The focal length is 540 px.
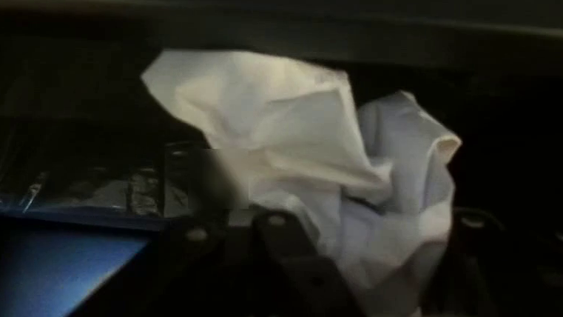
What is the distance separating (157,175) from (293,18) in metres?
0.394

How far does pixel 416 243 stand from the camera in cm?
13.8

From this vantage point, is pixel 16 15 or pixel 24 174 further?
pixel 24 174

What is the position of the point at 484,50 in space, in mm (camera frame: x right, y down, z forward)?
(47, -25, 127)

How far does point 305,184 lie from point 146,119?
15.04 inches

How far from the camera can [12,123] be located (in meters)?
0.481

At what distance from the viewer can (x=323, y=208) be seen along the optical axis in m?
0.141

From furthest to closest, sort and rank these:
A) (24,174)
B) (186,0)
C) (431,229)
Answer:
(24,174) → (431,229) → (186,0)

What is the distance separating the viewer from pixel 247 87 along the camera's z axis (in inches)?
5.31

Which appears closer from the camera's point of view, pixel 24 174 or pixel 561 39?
pixel 561 39

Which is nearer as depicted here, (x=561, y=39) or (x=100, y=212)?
(x=561, y=39)

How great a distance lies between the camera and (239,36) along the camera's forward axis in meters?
0.124

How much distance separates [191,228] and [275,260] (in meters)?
0.024

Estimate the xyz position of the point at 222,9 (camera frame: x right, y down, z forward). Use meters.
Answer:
(-0.013, -0.033, 0.117)

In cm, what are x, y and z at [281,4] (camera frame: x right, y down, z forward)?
(0.0, -3.4, 11.8)

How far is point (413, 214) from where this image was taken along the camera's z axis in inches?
5.55

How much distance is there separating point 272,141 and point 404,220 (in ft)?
0.126

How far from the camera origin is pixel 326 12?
0.119 metres

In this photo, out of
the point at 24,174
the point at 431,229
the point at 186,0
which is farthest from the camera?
the point at 24,174

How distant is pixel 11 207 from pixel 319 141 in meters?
0.422

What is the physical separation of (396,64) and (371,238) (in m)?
0.044

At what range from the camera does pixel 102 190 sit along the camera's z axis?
484 mm

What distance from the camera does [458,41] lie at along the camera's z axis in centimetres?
12.5
